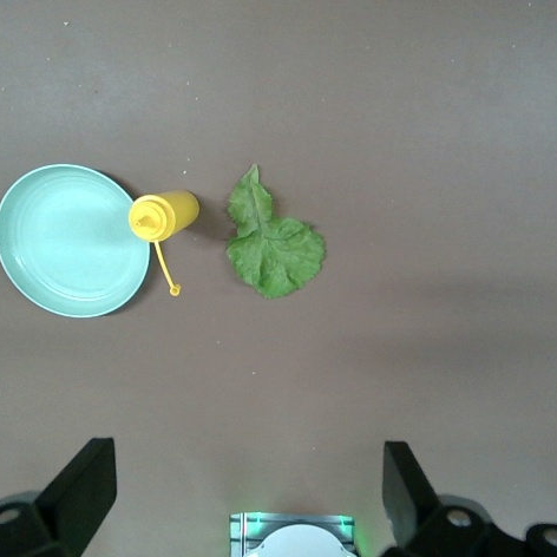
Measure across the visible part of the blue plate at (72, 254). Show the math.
True size ≈ 19.7 cm
Edge pixels: (42, 168), (98, 315)
Apparent size = √((98 − 42)² + (315 − 168)²) = 157 px
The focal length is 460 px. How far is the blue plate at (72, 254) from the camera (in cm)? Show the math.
Depth = focal length × true size ÷ apparent size = 460 × 19.7 ÷ 157 = 57.7 cm
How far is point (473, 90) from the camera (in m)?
0.55
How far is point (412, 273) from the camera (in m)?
0.61
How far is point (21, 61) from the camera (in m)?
0.55
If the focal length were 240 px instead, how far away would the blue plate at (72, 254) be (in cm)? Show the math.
Depth = focal length × true size ÷ apparent size = 240 × 19.7 ÷ 157 = 30.1 cm
